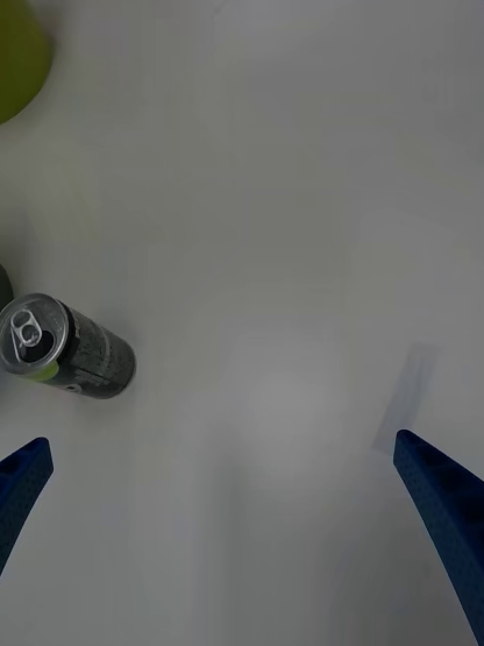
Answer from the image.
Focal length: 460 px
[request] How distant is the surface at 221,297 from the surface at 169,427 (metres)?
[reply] Measured in 3D, the distance from the surface at 169,427 to the surface at 221,297 is 0.11 m.
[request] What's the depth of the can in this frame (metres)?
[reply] The camera sees the can at a depth of 0.27 m.
